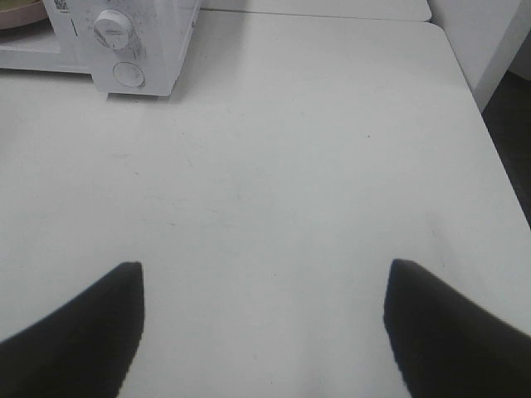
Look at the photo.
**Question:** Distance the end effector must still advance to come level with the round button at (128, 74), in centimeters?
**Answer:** 41.1 centimetres in the pointing direction.

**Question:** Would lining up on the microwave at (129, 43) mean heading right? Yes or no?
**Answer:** no

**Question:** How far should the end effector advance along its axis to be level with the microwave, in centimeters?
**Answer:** Around 38.8 centimetres forward.

